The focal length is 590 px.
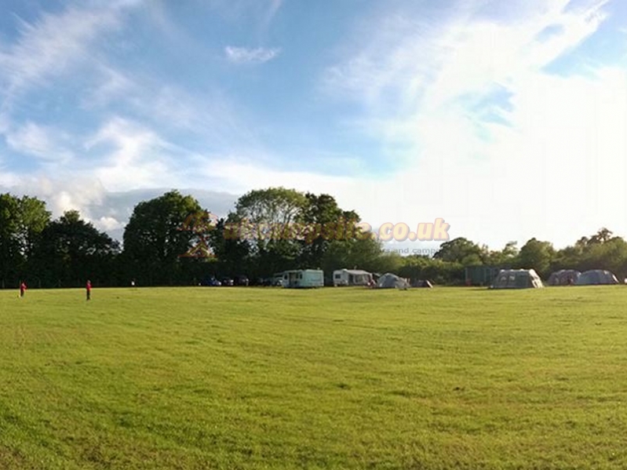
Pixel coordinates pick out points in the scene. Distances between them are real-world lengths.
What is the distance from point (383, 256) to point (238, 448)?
73138mm

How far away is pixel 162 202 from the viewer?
76.0m

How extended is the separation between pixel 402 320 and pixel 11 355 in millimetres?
11508

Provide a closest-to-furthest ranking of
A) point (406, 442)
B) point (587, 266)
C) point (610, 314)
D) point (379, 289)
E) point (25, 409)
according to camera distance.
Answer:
point (406, 442) < point (25, 409) < point (610, 314) < point (379, 289) < point (587, 266)

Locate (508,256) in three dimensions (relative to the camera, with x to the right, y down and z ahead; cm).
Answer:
(2616, 296, 7983)

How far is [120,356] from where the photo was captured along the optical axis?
1193 centimetres

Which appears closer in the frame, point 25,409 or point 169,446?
point 169,446

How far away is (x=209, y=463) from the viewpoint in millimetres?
5972

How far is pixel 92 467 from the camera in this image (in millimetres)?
5912

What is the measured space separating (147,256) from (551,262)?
50.9 metres

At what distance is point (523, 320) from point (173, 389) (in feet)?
42.5

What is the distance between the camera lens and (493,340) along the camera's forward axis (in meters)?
13.8

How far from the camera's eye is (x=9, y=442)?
6.63 meters

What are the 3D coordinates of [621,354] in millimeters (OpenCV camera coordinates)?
(5757, 2228, 11090)

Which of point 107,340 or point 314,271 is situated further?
point 314,271

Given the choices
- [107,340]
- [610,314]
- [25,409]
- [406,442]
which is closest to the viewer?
[406,442]

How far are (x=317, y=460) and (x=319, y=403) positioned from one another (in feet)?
6.52

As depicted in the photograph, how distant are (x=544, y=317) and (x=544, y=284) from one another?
4953cm

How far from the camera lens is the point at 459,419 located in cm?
708

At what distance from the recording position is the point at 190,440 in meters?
6.59

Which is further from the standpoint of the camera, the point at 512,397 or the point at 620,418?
the point at 512,397

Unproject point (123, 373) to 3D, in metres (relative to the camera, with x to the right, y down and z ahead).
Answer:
(-3.24, 2.37, 10.12)

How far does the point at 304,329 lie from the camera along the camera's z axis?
55.0 feet
